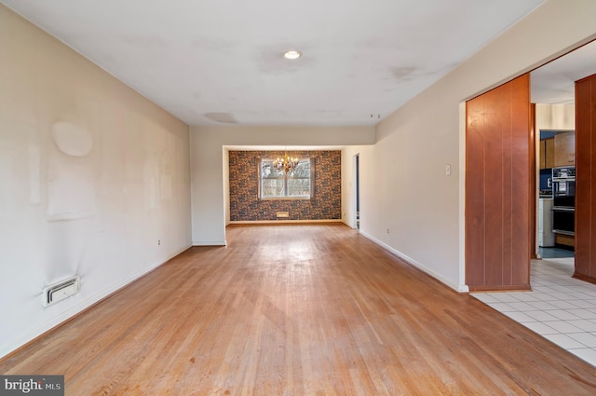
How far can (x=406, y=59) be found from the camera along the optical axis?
2.87 m

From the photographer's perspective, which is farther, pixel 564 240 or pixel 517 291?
pixel 564 240

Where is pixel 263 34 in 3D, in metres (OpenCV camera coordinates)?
(-0.30, -1.38, 2.38)

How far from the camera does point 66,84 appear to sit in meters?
2.54

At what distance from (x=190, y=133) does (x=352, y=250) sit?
402cm

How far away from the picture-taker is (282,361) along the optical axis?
1872 mm

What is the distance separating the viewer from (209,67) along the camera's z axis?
299cm

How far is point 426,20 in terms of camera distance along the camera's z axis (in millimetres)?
2203

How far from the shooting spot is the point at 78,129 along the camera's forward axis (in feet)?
8.79

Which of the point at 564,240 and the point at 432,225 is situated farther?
the point at 564,240

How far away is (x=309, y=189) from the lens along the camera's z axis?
1020 cm

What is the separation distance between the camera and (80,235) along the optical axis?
105 inches

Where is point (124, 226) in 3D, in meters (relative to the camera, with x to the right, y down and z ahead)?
(-2.11, 0.35, 3.39)

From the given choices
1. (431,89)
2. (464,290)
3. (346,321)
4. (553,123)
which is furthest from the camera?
(553,123)

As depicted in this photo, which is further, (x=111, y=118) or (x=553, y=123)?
(x=553, y=123)

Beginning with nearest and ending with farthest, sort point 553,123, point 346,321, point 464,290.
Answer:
point 346,321
point 464,290
point 553,123

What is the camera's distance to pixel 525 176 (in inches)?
122

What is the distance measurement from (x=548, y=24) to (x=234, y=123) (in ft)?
15.1

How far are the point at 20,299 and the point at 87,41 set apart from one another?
7.16 feet

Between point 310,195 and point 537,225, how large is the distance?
6.67 m

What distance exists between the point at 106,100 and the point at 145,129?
867mm

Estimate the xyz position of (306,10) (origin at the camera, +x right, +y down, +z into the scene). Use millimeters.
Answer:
(65, -1378, 2057)

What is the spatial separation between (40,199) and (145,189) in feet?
5.58
